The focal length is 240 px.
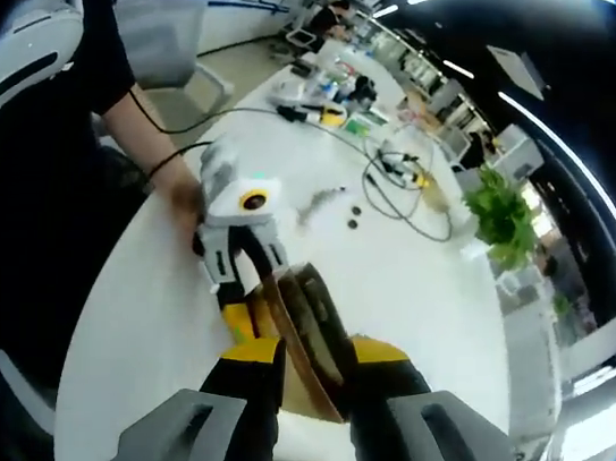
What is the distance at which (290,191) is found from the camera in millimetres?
454

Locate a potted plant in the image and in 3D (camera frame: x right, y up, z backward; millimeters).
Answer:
(499, 216), at (594, 42, -574)

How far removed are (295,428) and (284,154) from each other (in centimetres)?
50.5

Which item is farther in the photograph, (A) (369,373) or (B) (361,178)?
(B) (361,178)

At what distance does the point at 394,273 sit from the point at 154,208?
462 mm

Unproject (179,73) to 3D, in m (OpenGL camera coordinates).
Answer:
(-0.644, 0.788, -0.888)

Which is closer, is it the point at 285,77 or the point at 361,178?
the point at 361,178

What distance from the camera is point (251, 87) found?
7.696ft

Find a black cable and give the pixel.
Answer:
(399, 190)

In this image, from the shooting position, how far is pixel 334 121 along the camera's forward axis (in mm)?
626

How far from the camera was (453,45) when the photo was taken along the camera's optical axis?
3367 millimetres

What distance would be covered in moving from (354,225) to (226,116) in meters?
0.377

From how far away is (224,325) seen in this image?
26.9 centimetres

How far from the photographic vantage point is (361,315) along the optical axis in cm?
38.6

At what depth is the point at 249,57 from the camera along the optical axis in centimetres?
285.1

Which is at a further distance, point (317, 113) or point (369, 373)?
point (317, 113)

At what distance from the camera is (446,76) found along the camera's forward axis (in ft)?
14.162

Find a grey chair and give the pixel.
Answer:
[161, 43]

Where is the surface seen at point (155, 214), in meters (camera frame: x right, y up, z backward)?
(-0.213, 0.022, -0.290)

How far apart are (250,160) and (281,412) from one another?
42.7 centimetres
